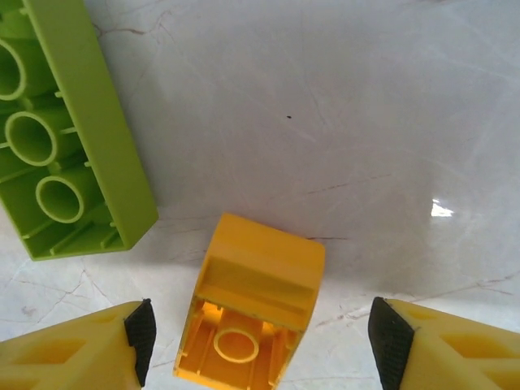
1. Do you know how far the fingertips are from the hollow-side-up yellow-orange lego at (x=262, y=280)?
Approximately 0.015 metres.
